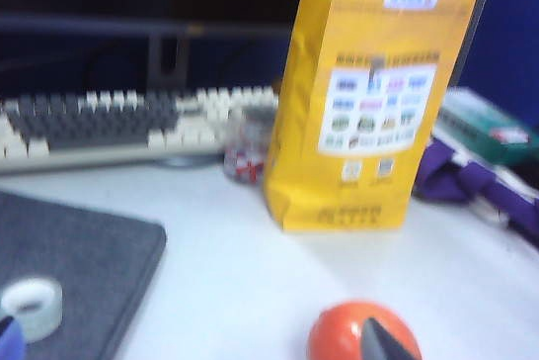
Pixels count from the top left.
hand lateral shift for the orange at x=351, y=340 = right by 8.6 cm
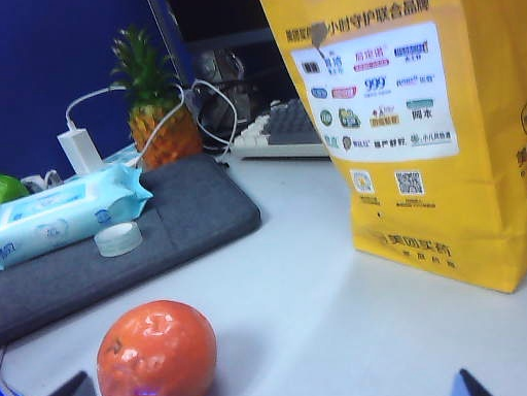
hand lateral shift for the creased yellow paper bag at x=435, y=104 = right by 7.8 cm
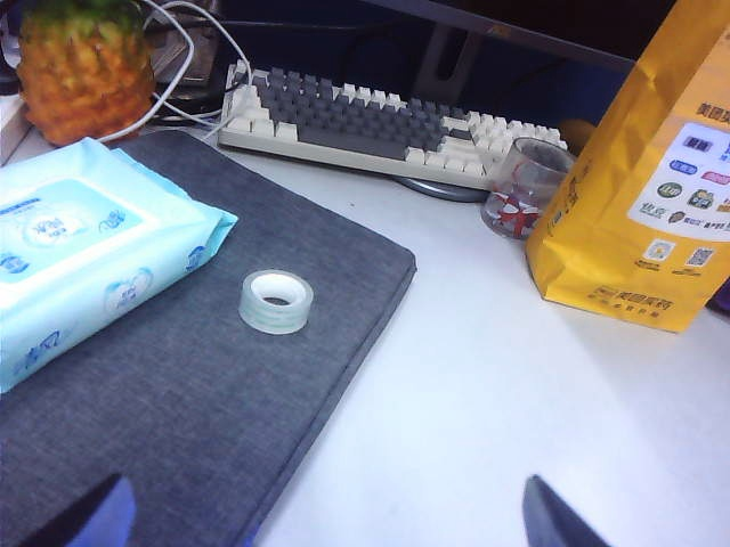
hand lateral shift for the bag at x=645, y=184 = right by 21.6 cm
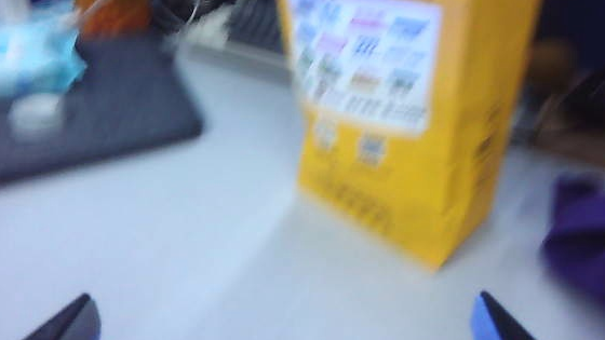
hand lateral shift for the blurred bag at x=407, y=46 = right by 5.1 cm
